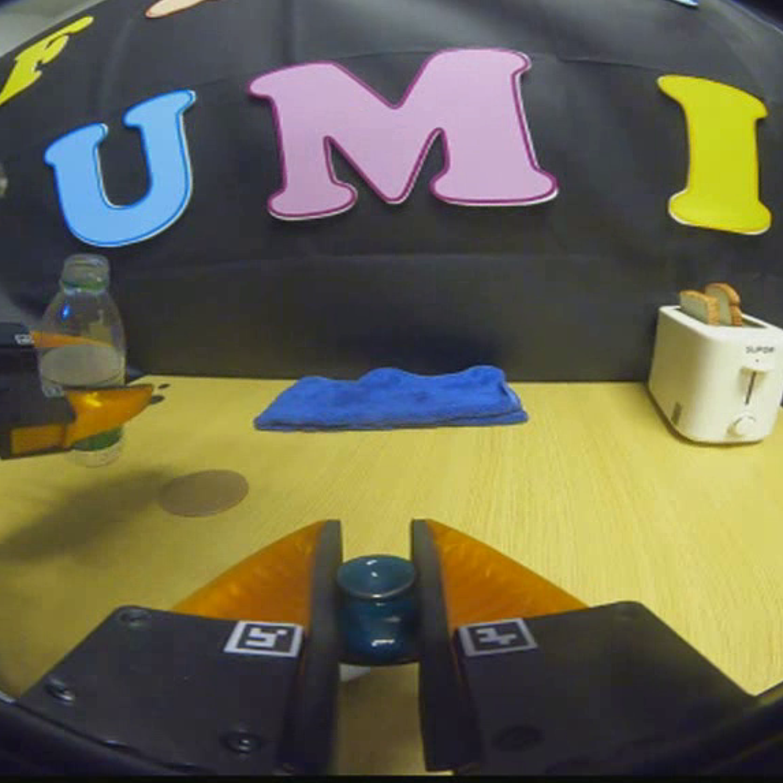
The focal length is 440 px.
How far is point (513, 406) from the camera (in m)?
0.51
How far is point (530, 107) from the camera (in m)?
0.43
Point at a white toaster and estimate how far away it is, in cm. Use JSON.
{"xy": [719, 366], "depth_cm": 34.9}
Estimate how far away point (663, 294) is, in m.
0.50
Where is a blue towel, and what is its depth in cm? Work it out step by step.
Pixel: (391, 401)
Edges: (273, 403), (513, 393)
Span in the image = sqrt((513 - 273)**2 + (403 - 393)**2) = 240 px
Physical span ~ 32.9 cm
Depth = focal length * physical span / span in the image = 440 * 32.9 / 240 = 60.3 cm
